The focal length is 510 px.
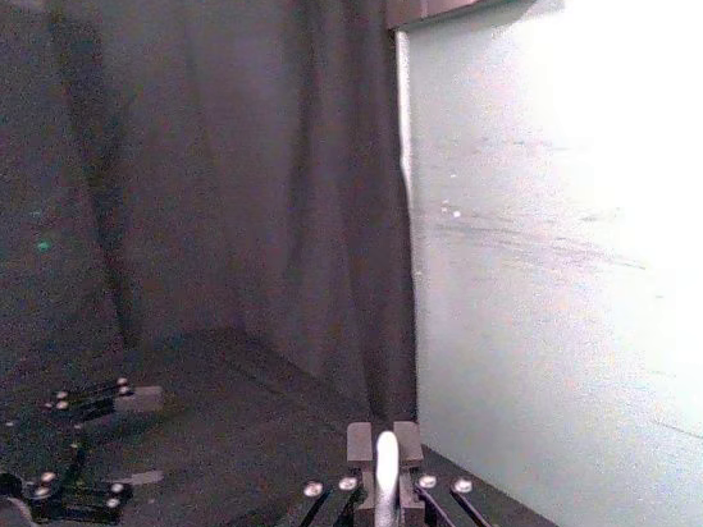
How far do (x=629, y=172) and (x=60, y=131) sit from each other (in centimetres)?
73.6

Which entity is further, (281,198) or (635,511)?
(281,198)

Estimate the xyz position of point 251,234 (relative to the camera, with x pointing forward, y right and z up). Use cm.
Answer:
(84.4, -16.7, 4.9)

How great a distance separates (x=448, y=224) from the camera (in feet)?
2.707

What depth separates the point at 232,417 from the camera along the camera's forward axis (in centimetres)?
59.6

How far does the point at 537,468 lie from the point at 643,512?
0.152 metres

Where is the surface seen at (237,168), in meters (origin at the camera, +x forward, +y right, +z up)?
(0.804, -0.183, 0.154)

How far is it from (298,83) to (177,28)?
194 mm

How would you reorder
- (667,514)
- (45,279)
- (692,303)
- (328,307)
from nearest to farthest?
(692,303) → (667,514) → (45,279) → (328,307)

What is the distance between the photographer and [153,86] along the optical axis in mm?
724

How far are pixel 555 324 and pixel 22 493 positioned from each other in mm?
630

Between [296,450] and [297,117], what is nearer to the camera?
[296,450]

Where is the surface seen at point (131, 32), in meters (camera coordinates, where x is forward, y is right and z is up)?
(0.693, -0.310, 0.326)

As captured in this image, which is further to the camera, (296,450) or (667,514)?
(667,514)

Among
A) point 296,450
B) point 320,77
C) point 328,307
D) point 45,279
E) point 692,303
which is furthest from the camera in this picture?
point 328,307

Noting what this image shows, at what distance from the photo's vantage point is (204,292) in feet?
2.775

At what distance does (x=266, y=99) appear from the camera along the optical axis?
0.787m

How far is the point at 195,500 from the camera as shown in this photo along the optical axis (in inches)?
18.05

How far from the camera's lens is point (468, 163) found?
2.526ft

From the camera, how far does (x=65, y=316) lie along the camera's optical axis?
0.746 meters

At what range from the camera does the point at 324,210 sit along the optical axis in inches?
33.83

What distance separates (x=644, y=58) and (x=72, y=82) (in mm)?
718

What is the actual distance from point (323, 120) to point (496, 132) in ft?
0.907
